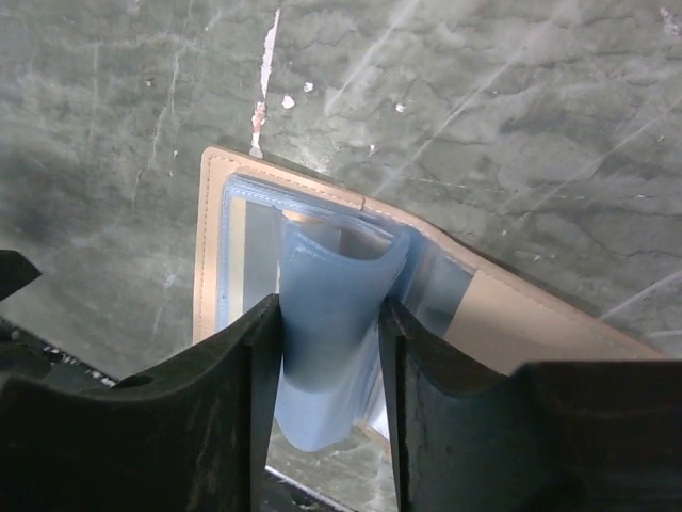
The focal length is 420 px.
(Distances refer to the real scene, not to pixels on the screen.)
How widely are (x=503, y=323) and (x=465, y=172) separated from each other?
0.055 meters

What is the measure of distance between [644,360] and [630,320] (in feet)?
0.051

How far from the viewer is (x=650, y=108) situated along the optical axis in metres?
0.101

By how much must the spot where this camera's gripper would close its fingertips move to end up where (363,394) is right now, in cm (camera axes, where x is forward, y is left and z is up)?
(1.9, -0.9, -4.0)

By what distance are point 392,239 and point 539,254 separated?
45mm

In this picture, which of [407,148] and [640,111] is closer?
[640,111]

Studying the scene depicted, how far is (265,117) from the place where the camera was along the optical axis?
0.136 metres

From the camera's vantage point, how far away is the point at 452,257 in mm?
137

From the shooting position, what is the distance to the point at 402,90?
0.388 feet

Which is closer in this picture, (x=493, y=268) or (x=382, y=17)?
(x=382, y=17)

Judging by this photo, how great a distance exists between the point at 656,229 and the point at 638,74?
0.136 feet

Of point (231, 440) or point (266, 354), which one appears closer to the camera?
point (231, 440)

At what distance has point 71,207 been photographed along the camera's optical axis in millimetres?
190

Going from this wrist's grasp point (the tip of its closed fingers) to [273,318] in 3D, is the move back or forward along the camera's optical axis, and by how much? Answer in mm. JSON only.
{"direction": "back", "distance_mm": 26}

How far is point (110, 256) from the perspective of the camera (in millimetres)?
196

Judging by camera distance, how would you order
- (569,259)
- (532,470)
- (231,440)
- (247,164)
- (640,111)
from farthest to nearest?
(247,164) > (569,259) > (640,111) > (231,440) > (532,470)

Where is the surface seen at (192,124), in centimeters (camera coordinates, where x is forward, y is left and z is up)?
(14.7, 5.5, 4.5)

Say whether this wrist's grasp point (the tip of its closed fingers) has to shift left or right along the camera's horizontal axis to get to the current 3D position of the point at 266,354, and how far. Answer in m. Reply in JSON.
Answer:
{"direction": "left", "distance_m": 0.019}

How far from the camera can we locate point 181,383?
2.87 inches

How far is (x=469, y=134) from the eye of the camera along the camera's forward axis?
11.8 cm

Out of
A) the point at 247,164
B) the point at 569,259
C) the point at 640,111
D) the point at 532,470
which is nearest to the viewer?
the point at 532,470

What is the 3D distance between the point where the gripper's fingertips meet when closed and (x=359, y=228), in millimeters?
27

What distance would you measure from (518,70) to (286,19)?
0.066 metres

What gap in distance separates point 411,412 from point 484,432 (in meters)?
0.030

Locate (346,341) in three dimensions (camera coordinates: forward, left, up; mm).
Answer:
(135, 1, -29)

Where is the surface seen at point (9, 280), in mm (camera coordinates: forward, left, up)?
(169, 139, -11)

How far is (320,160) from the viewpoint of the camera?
0.137 m
